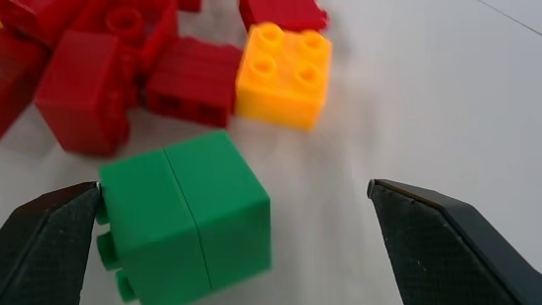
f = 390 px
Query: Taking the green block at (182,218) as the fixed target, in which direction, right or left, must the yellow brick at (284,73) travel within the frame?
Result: left
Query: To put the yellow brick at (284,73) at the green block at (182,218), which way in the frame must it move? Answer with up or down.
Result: down
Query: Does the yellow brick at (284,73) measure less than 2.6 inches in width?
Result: Yes.
